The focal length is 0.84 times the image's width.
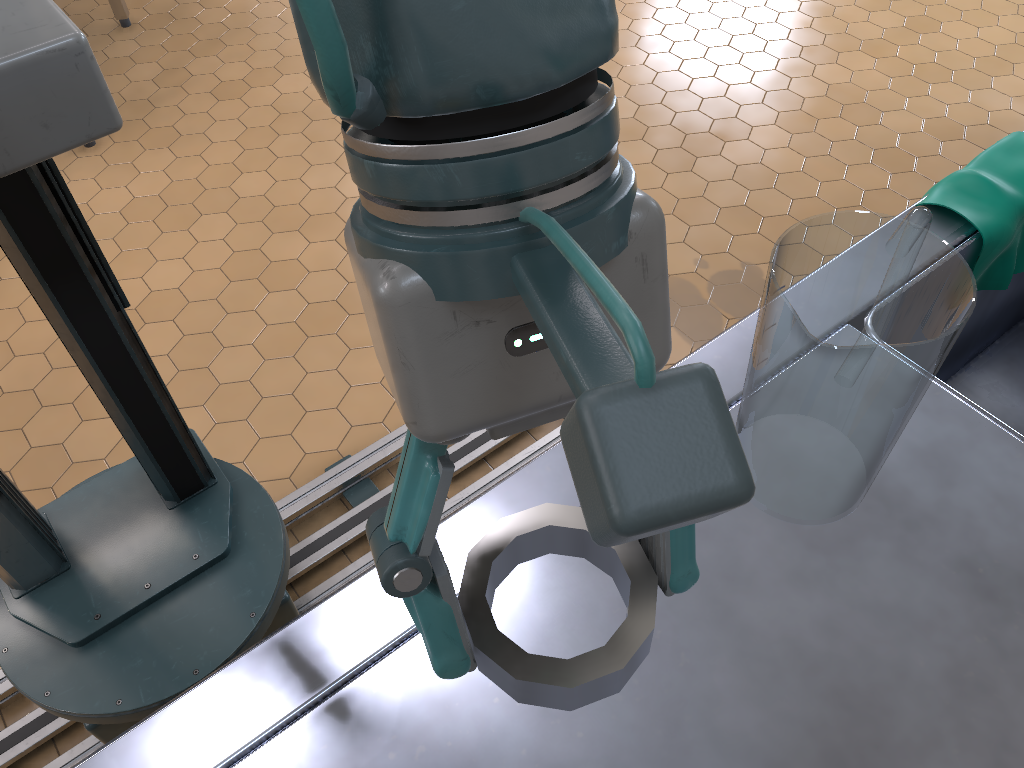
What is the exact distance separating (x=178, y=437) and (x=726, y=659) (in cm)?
97.0

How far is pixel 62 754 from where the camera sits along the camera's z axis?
1.333m

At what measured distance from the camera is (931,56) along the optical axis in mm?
2584

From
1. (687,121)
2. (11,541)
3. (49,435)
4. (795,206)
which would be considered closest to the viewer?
(11,541)

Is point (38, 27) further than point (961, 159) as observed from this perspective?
No

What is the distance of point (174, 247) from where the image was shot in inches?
84.82

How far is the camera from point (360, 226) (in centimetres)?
20.1

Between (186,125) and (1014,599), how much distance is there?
2.484 metres

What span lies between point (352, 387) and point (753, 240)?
1.020 metres

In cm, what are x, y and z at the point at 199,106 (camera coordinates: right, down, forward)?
(-92.7, -82.3, 256.2)

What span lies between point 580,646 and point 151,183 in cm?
216.9

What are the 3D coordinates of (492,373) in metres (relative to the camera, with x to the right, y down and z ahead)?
(-0.005, -0.002, 0.204)

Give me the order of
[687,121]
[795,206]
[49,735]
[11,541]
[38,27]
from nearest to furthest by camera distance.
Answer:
[38,27] < [11,541] < [49,735] < [795,206] < [687,121]

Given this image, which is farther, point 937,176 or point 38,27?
point 937,176

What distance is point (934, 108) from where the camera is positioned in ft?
7.913

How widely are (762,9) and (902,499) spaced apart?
2.609m

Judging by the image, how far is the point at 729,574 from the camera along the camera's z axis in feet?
1.881

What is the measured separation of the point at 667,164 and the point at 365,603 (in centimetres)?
194.0

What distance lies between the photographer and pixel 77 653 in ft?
4.022

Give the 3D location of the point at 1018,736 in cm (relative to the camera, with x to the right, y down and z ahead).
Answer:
(29.3, 20.4, 50.1)

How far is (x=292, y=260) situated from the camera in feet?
6.910

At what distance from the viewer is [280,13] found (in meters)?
2.912

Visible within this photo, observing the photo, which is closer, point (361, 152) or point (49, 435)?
point (361, 152)
